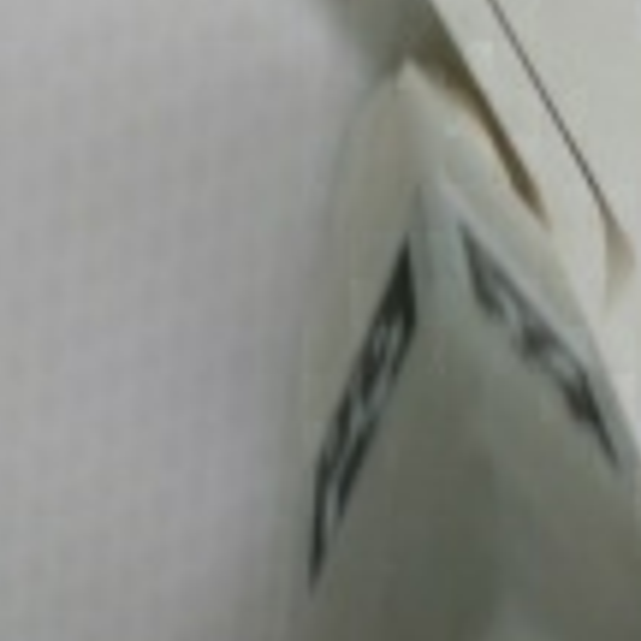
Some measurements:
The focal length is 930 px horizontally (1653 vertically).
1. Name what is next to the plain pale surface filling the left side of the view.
A pale angled object with dark markings
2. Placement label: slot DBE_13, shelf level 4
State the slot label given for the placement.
The slot label is DBE_13.
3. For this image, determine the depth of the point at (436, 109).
About 149 mm
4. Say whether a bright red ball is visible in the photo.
No
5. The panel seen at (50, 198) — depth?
About 185 mm
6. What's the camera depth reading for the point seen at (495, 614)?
About 54 mm
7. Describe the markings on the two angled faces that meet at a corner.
Dark slanted bands with pale shapes in them
